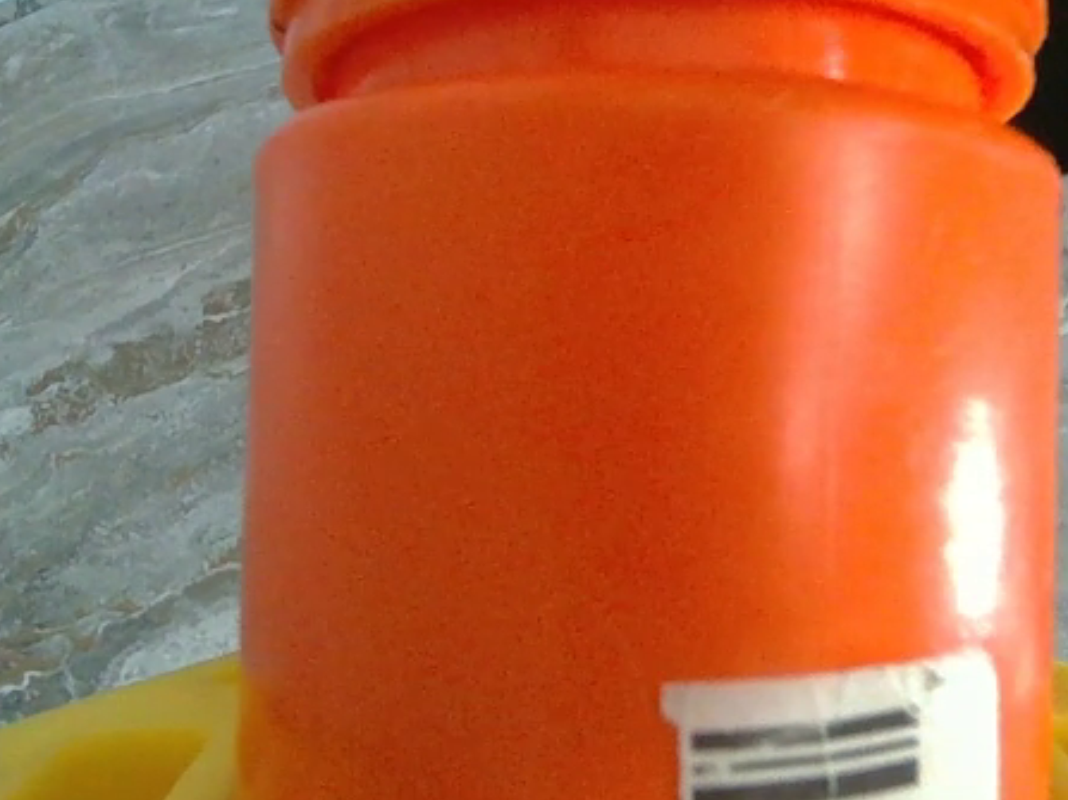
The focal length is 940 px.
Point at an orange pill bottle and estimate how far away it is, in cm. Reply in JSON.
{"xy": [643, 450], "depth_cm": 4.7}
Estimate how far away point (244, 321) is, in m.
0.380
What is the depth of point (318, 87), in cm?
6.2
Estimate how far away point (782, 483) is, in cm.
4.8
